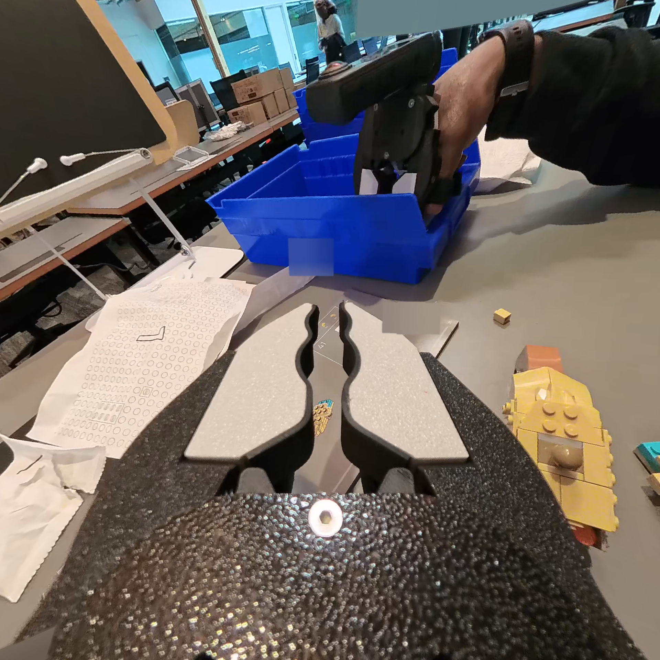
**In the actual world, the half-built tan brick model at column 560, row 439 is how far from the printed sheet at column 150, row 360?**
Best guess: 316 mm.

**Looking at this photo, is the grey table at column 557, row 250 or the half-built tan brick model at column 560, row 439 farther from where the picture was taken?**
the grey table

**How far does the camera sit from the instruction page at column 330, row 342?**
I'd estimate 271 mm.

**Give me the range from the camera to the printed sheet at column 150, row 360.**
About 270 mm.

